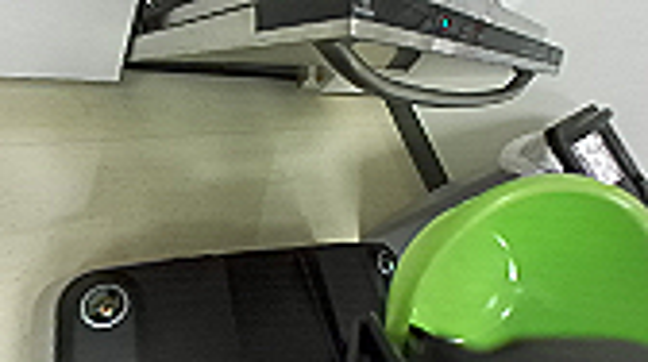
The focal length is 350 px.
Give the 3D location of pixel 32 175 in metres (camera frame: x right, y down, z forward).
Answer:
(-0.611, -0.012, 0.734)

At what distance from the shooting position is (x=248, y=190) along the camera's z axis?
997 mm

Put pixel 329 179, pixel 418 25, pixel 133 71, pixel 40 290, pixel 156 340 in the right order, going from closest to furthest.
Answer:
pixel 418 25 → pixel 156 340 → pixel 40 290 → pixel 133 71 → pixel 329 179

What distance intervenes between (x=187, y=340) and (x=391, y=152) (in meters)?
1.113

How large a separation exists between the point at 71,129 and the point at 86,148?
0.179 feet

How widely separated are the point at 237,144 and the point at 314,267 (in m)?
0.496

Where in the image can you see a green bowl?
[522,263]

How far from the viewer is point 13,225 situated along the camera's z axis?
692 mm

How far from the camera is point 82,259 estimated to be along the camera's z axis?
2.387 feet

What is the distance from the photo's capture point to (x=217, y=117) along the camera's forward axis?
40.51 inches

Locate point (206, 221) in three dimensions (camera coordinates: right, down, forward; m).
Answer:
(-0.300, 0.103, 0.894)

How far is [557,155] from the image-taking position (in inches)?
27.41

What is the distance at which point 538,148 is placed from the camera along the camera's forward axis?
0.721 m

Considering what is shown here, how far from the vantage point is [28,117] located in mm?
760

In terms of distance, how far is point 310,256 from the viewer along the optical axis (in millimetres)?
709

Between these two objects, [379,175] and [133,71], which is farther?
[379,175]

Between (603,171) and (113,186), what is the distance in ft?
3.449

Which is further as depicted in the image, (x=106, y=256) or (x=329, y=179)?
(x=329, y=179)
